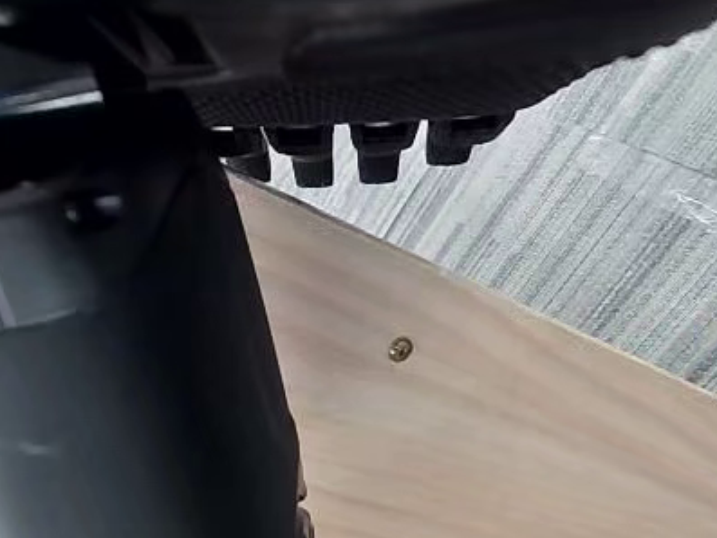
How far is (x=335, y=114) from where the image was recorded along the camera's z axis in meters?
0.071

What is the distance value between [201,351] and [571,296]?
2.825ft

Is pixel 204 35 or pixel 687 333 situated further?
pixel 687 333

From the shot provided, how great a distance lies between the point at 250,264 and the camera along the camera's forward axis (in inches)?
2.75

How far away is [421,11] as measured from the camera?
0.159 ft

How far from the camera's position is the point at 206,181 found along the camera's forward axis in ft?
0.197

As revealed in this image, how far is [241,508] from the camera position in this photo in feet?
0.208

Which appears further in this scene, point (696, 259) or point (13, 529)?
point (696, 259)

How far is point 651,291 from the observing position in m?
0.761

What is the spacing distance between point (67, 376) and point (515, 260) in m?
0.951

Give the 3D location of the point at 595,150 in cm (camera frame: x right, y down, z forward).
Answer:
(37.6, -18.9, 90.1)

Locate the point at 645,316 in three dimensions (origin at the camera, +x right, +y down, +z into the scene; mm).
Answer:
(381, 64, 757)

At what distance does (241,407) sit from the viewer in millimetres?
63

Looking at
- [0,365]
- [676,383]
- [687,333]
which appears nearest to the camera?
[0,365]

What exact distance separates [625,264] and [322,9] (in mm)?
843

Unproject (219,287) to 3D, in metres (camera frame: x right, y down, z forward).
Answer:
(-0.016, 0.002, 0.062)

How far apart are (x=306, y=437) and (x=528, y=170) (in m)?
0.955

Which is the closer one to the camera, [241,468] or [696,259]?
[241,468]

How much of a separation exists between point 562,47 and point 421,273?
2.94 inches

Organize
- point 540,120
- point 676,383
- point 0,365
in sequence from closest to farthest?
point 0,365
point 676,383
point 540,120

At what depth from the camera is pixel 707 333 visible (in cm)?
69.2

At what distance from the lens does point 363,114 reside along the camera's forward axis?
72 millimetres

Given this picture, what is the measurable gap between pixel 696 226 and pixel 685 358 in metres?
0.175
